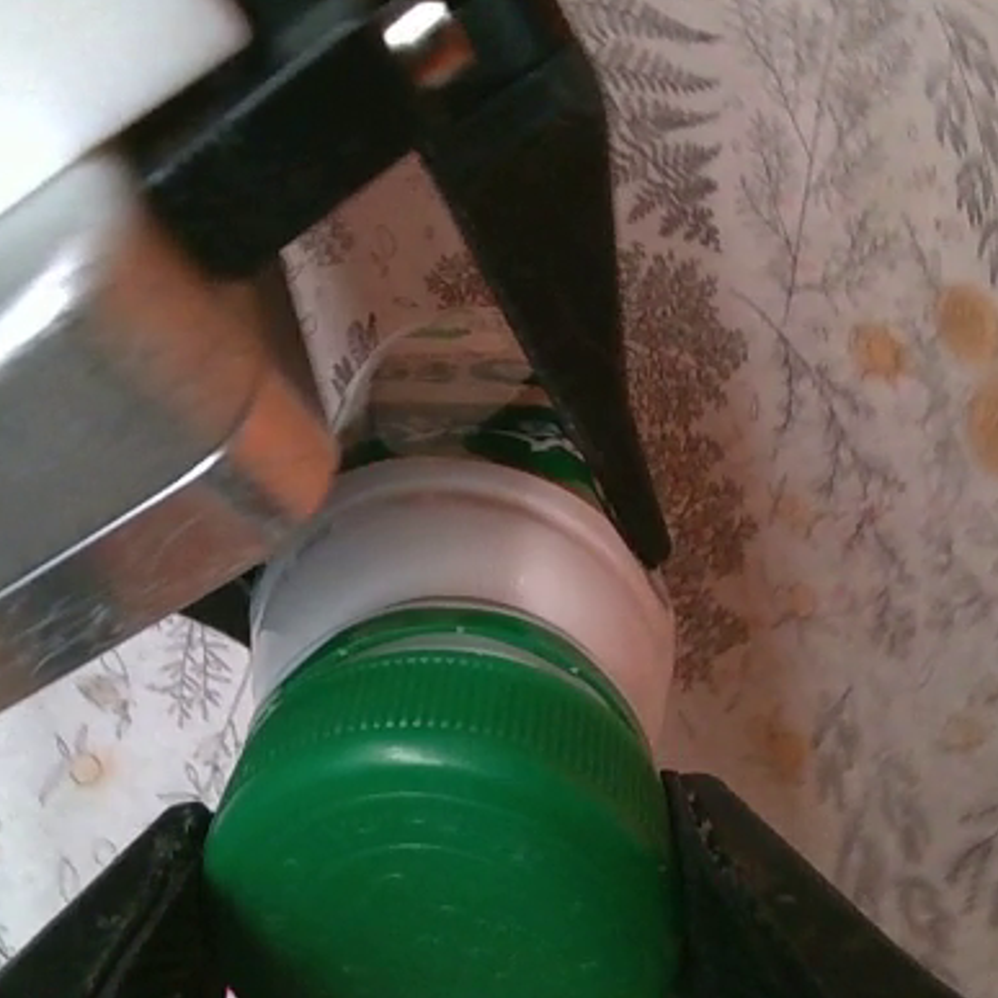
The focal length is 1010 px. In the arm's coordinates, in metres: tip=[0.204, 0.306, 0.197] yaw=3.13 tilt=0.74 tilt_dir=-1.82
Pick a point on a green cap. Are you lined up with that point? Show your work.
Green cap: pixel (437, 906)
Going straight down, the gripper lands at: (434, 838)
Gap right in the picture ≈ -0.003 m
Gap up in the picture ≈ -0.004 m
Picture right, in the arm's axes = (cos(yaw), sin(yaw)) = (cos(3.13), sin(3.13)) = (-1.000, 0.012)
Picture up, in the arm's axes = (-sin(yaw), cos(yaw)) = (-0.012, -1.000)
Move = gap right · picture right + gap up · picture up = -0.003 · (-1.000, 0.012) + (-0.004) · (-0.012, -1.000) = (0.003, 0.004) m
Goal = tip + move = (0.204, 0.306) + (0.003, 0.004) = (0.207, 0.310) m
Length of the move = √(0.003² + 0.004²) = 0.005 m
Lined up (within 0.02 m)? 0.005 < 0.02, so yes
